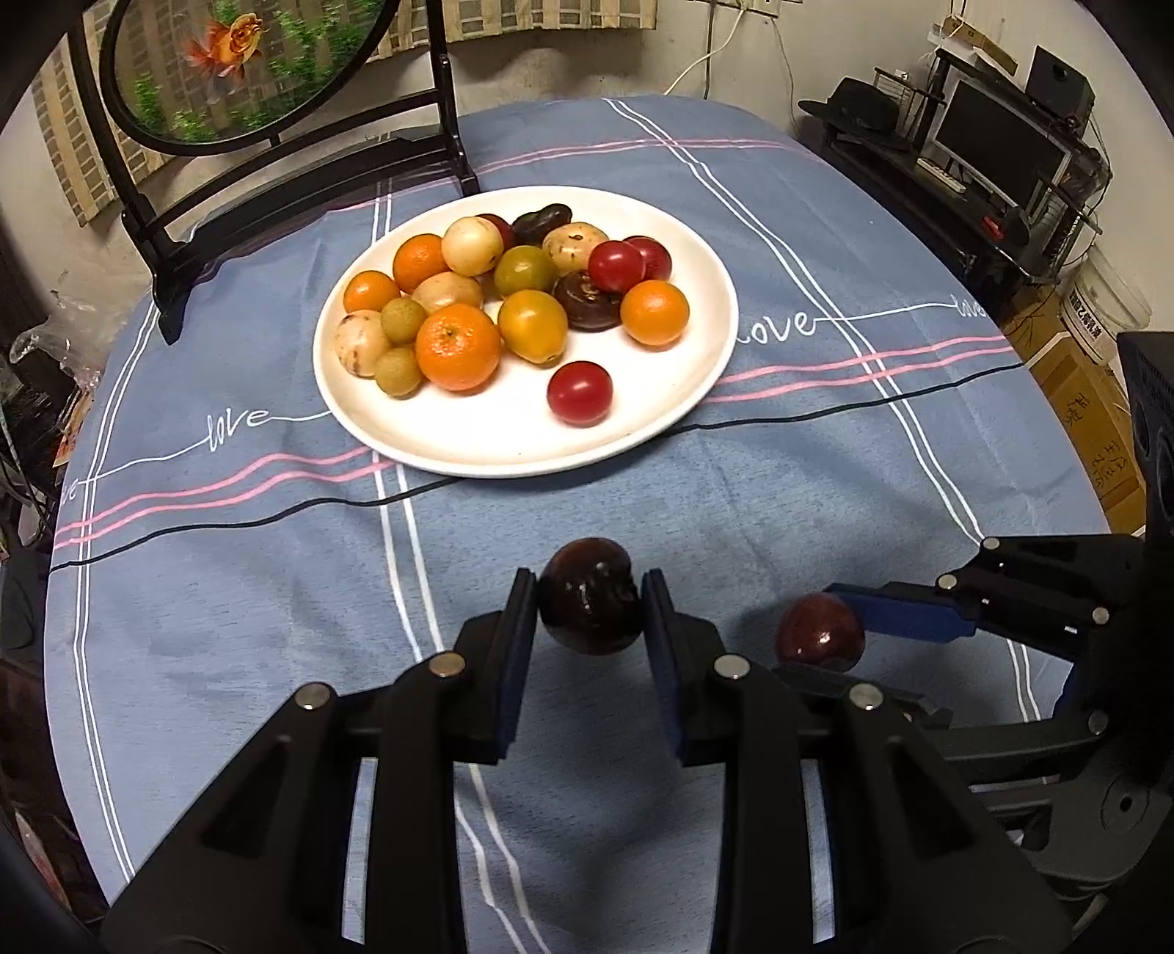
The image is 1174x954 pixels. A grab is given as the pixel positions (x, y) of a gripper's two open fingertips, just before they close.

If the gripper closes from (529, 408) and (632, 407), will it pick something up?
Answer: Yes

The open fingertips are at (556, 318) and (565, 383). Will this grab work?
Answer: No

